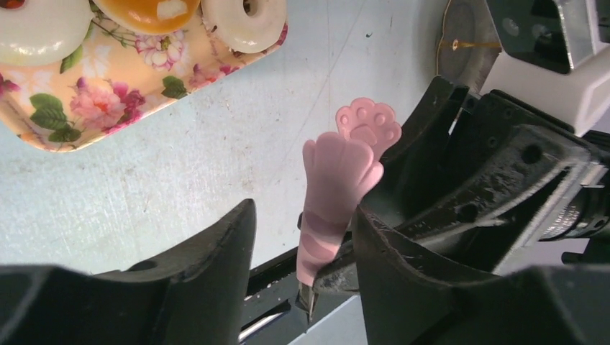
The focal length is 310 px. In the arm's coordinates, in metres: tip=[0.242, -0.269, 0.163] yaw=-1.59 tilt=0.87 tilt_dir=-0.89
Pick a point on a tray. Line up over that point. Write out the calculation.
Tray: pixel (77, 98)
Spot straight below the gripper: (302, 209)
Offset right in the picture ≈ -0.062 m
Offset up in the picture ≈ 0.044 m
Picture right, in the arm's axes = (cos(yaw), sin(yaw)) = (cos(-1.59), sin(-1.59)) = (-0.019, -1.000)
Picture up, in the arm's axes = (-sin(yaw), cos(yaw)) = (1.000, -0.019)
Move = offset right × picture right + offset up × picture up = -0.062 × (-0.019, -1.000) + 0.044 × (1.000, -0.019) = (0.045, 0.061) m
Goal = tip + move = (0.242, -0.269) + (0.045, 0.061) = (0.287, -0.208) m
Distance to move = √(0.045² + 0.061²) = 0.076 m
Already lined up (within 0.02 m)? 0.076 ≥ 0.02, so no
